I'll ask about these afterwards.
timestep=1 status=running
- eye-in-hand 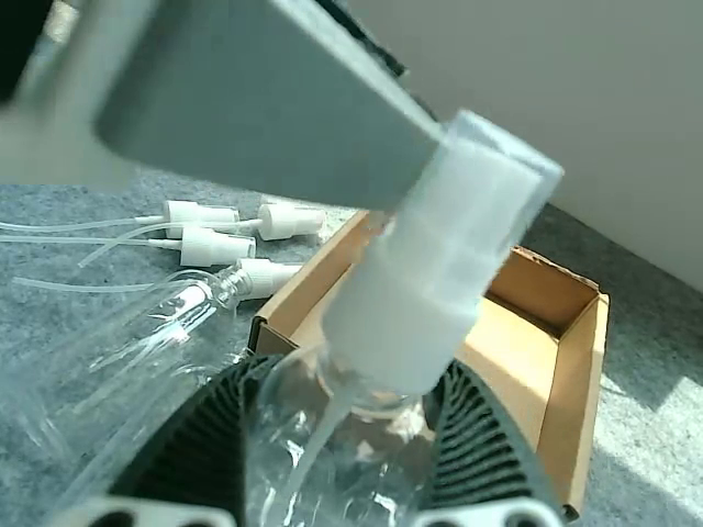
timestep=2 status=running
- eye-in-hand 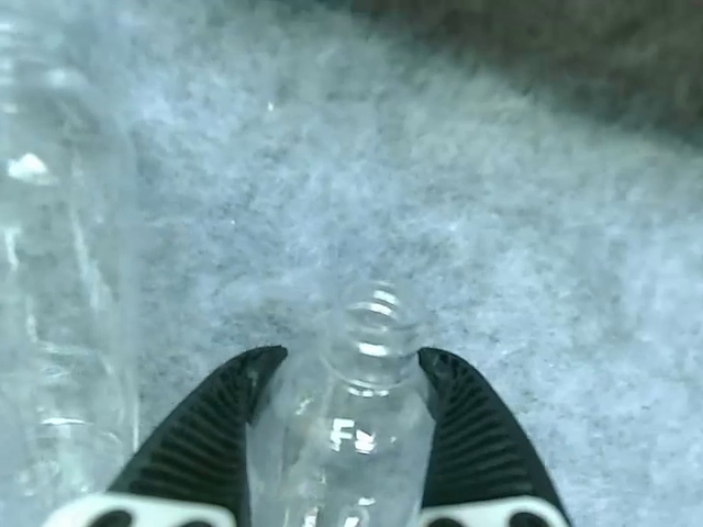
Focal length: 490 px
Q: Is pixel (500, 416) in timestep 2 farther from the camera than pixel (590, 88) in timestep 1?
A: no
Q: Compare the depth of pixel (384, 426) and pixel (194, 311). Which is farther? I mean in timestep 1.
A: pixel (194, 311)
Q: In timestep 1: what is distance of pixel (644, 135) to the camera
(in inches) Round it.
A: 15 inches
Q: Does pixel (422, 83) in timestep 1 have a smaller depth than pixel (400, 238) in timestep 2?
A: no
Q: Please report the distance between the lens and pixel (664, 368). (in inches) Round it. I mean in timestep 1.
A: 13 inches
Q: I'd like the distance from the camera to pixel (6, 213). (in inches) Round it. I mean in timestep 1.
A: 11 inches
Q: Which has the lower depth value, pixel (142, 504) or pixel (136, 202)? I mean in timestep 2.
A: pixel (142, 504)
